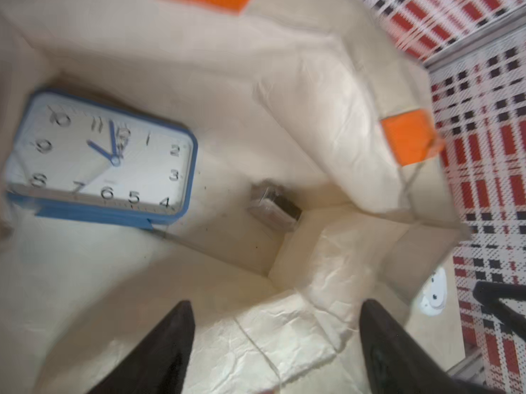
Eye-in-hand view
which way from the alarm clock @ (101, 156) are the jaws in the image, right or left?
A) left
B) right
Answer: B) right
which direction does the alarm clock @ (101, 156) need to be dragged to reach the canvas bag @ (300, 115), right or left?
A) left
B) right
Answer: B) right
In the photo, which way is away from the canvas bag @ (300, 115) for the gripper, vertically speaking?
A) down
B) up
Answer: A) down
